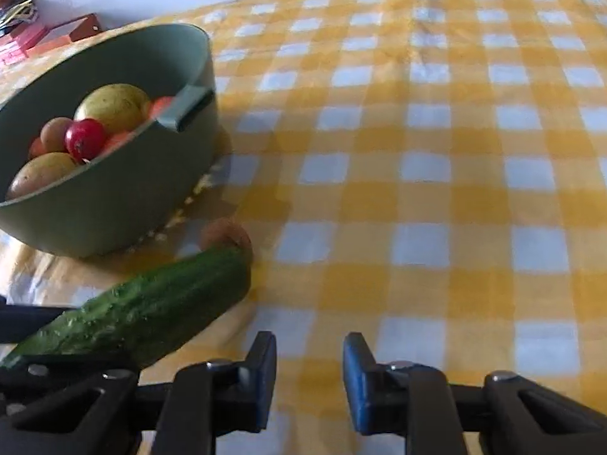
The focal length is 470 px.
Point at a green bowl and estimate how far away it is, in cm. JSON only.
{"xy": [127, 193], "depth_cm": 23.8}
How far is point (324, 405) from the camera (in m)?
0.20
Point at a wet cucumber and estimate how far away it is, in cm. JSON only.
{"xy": [140, 320], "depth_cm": 17.9}
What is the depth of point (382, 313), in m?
0.22
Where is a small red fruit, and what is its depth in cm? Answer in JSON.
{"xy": [85, 137], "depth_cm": 28.2}
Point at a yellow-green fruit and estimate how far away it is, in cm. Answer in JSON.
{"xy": [113, 105], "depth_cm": 30.7}
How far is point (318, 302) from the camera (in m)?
0.23
